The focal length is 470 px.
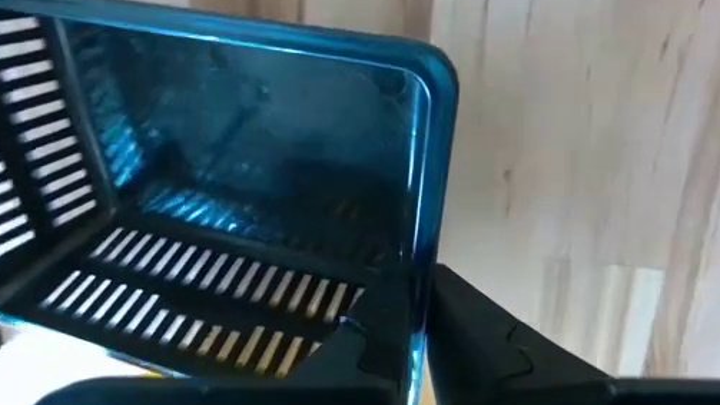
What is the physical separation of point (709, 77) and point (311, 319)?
147mm

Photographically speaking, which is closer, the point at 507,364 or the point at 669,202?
the point at 507,364

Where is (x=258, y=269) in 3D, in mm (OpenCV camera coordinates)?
(-34, 23, 157)

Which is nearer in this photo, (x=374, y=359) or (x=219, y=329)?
(x=374, y=359)

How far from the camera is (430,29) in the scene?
15.7 cm

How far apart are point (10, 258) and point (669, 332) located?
8.74 inches

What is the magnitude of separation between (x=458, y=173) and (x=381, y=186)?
2.9 centimetres

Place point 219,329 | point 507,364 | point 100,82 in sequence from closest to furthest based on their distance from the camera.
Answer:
point 507,364
point 219,329
point 100,82

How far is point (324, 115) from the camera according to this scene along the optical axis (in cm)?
15.5

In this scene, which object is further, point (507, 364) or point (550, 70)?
point (550, 70)

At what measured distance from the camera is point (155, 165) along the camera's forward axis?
174mm

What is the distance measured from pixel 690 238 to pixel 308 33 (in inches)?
5.89

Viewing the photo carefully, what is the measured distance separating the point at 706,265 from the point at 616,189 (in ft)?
0.14

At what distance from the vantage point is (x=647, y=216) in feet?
0.51

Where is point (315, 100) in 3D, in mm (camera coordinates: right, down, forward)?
(-14, -33, 153)

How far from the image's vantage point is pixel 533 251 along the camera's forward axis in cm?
16.6

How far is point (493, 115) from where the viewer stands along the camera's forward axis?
0.521 ft

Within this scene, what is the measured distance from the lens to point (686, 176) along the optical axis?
14.9cm

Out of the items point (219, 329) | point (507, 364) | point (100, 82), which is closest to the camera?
point (507, 364)

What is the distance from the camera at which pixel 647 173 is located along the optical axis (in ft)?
0.50

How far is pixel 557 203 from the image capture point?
16.1 centimetres

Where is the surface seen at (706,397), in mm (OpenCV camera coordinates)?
(26, 15, 33)

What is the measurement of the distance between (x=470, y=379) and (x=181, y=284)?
11.0cm
